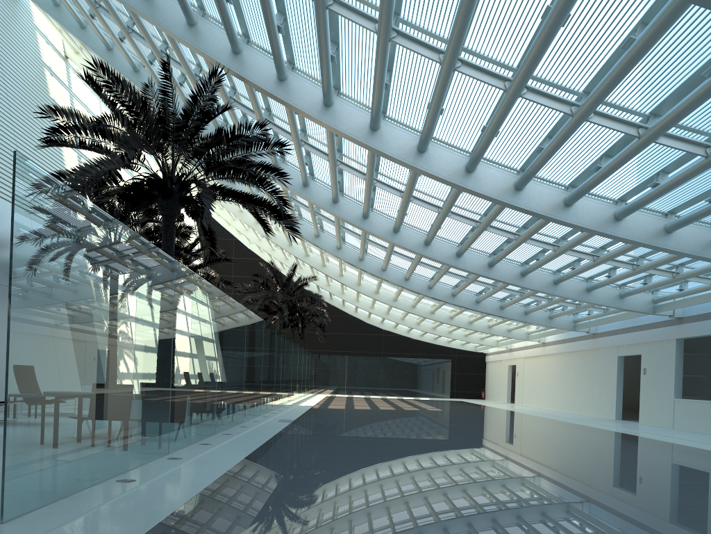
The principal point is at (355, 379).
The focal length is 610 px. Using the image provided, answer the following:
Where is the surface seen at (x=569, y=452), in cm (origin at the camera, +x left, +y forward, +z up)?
(-376, 1065, -129)

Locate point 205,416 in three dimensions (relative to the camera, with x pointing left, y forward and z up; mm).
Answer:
(2549, 10312, -630)

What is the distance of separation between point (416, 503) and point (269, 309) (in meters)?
26.1

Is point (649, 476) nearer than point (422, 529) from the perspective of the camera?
No

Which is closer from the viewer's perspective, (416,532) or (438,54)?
(416,532)

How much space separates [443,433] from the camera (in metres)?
13.7

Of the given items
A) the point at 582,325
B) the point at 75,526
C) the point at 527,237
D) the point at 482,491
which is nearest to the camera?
the point at 75,526

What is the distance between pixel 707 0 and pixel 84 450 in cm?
669

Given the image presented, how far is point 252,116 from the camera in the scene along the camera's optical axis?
14202 millimetres

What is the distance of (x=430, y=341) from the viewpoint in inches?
1635

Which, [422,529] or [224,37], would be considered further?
[224,37]

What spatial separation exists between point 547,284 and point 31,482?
1525cm

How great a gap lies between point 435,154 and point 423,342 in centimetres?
3119

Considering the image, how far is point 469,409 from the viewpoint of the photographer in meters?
27.0

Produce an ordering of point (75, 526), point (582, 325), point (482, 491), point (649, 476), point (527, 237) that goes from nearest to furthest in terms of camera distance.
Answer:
point (75, 526) < point (482, 491) < point (649, 476) < point (527, 237) < point (582, 325)

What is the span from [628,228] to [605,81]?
4.53 m

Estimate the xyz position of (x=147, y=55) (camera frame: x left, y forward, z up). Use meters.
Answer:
(5.37, 15.63, 8.35)

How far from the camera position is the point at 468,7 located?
6.76 m

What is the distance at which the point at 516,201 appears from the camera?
36.4 ft

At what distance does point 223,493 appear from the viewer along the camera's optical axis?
5.92 meters

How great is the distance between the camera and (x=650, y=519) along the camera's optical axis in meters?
5.43

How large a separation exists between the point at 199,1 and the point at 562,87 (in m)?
6.83

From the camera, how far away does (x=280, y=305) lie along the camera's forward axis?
29.9m
